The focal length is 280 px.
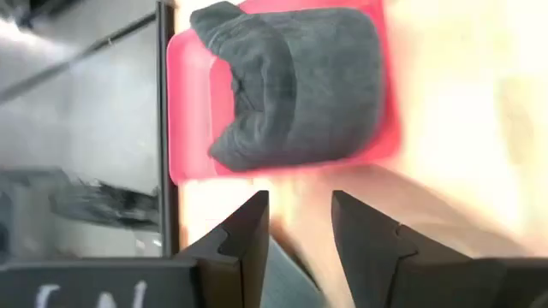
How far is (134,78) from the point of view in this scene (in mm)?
1945

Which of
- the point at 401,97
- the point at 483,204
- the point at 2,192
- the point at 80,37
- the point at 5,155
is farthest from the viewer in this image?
the point at 5,155

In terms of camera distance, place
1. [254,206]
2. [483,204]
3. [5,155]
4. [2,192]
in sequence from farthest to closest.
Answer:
[5,155] > [2,192] > [483,204] > [254,206]

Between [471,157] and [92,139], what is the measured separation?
2478 mm

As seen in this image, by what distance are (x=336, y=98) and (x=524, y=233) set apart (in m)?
0.19

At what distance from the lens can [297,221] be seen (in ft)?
1.05

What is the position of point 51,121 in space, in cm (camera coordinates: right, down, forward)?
(-202.2, -31.3, 247.0)

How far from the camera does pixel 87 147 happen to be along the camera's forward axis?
2163 mm

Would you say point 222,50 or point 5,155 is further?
point 5,155

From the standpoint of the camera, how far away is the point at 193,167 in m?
0.33

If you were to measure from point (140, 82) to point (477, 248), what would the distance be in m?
2.09

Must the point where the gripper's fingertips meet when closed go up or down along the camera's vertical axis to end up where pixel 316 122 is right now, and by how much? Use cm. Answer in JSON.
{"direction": "up", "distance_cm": 4.9}

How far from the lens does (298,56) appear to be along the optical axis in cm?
22.6

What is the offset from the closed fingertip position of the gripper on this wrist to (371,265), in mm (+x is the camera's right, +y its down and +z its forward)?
(15, 9, -38)

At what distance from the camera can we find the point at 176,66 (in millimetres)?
345

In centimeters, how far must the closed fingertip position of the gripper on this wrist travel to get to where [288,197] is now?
22.0

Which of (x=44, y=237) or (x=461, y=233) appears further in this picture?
(x=44, y=237)

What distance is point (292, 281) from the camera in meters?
0.28

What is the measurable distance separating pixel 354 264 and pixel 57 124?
304.7 centimetres

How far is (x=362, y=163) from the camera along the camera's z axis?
290 millimetres

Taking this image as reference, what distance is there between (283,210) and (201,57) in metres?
0.23

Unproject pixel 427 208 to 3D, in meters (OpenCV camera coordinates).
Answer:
(0.142, 0.048, 0.258)

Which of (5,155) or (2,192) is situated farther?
(5,155)

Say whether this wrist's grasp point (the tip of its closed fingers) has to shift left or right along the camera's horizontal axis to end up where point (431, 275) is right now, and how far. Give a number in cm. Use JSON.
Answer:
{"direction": "right", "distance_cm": 1.7}

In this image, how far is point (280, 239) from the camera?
12.86 inches

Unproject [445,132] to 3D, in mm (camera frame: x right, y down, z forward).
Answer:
(158, -23, 256)

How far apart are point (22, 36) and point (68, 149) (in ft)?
5.25
